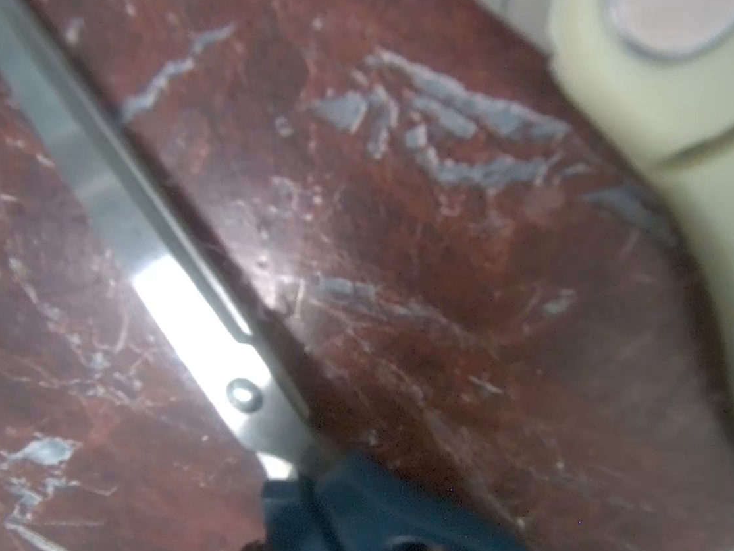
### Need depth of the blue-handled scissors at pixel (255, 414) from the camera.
Approx. 3.3 in

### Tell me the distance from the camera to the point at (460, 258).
Approx. 2.8 in

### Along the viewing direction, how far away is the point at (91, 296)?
Approx. 3.3 in

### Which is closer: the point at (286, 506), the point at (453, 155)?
The point at (453, 155)

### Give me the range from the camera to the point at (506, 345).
Approx. 3.0 in

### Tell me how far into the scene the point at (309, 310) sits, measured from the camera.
Approx. 3.1 in

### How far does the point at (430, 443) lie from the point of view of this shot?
Approx. 3.4 in

